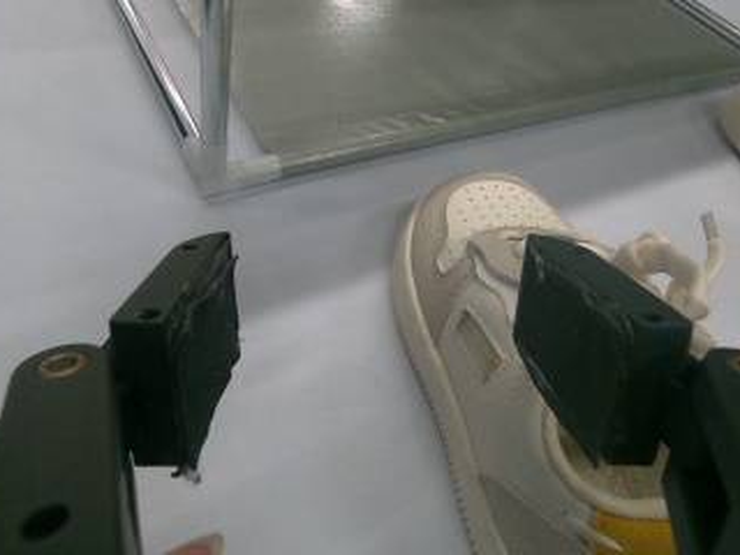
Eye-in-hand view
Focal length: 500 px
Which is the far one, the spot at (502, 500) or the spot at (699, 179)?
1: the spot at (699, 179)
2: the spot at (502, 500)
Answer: 1
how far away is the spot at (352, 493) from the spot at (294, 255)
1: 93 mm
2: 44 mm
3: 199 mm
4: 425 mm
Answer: 1
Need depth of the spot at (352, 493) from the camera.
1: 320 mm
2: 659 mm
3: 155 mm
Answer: 3
